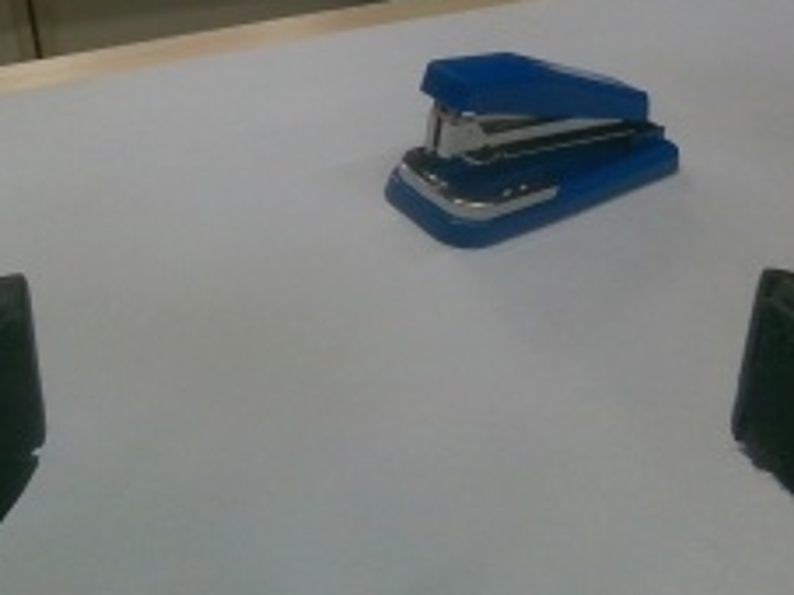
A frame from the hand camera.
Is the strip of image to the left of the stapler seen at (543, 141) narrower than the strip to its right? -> No.
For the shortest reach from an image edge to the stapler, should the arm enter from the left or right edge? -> Right.
